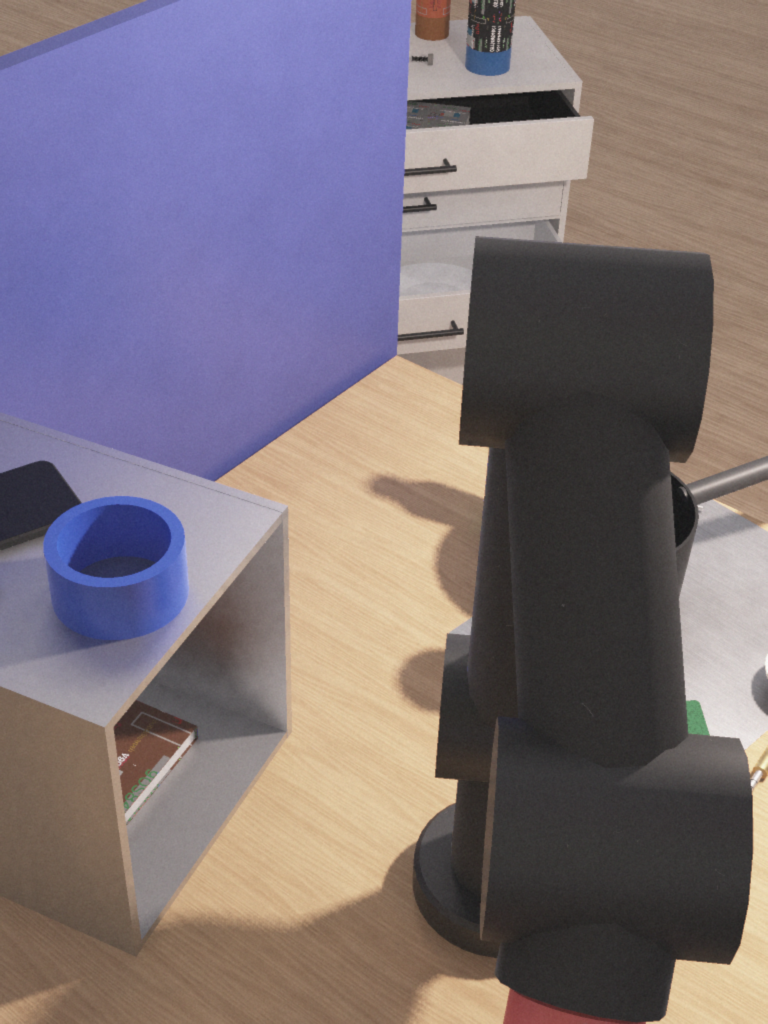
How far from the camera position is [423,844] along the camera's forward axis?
112.0cm

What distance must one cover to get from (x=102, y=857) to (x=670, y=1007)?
16.59 inches

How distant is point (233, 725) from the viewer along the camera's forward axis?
124.3 cm

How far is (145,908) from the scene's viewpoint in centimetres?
110.0

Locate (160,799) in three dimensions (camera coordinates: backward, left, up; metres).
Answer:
(-1.179, 0.180, -0.232)

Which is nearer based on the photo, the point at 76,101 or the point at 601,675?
the point at 601,675

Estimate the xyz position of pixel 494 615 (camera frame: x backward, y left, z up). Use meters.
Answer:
(-0.851, -0.064, -0.060)

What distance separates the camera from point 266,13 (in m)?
1.29

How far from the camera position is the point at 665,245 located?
3268 mm

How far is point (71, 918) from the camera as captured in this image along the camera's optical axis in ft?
3.56

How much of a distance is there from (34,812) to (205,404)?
54.4 centimetres

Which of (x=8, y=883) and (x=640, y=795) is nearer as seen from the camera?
(x=640, y=795)

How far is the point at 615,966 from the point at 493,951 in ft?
1.57

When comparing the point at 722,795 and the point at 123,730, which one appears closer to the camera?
the point at 722,795

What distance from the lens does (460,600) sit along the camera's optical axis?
138.3 cm

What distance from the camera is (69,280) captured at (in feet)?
4.03

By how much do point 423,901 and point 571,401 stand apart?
55.9cm
